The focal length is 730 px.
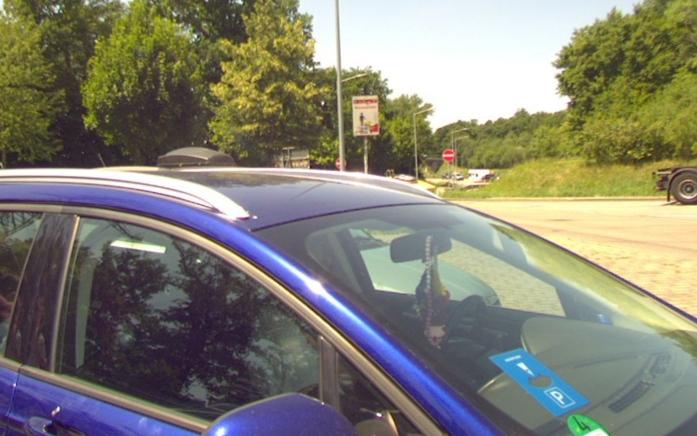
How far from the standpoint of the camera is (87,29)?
4592cm

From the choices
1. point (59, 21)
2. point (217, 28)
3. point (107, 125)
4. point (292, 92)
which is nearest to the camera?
point (292, 92)

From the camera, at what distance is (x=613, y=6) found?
166 ft

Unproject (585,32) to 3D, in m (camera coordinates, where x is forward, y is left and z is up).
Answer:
(53.13, -15.97, 12.50)

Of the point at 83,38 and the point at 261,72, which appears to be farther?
the point at 83,38

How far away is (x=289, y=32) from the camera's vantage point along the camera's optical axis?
79.0ft

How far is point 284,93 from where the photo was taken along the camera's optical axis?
933 inches

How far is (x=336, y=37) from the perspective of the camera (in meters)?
27.1

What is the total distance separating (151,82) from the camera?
110 ft

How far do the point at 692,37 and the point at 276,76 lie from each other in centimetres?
3671

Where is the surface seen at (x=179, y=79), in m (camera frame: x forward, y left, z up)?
(33.59, 7.99, 6.32)

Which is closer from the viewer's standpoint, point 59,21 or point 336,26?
point 336,26

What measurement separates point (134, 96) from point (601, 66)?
30.3m

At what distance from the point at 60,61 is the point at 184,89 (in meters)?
18.4

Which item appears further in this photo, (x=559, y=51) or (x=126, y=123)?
(x=559, y=51)

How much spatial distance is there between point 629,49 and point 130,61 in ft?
101

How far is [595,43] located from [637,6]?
5781 mm

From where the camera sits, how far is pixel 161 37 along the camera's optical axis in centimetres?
3505

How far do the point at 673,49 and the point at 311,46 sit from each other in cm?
3604

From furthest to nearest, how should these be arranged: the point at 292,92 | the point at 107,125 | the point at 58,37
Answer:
the point at 58,37 > the point at 107,125 > the point at 292,92

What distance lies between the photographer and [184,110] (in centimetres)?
3557

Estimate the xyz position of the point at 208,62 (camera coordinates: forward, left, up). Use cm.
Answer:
(6645, 1309, 1408)

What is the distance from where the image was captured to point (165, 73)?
33.7 meters
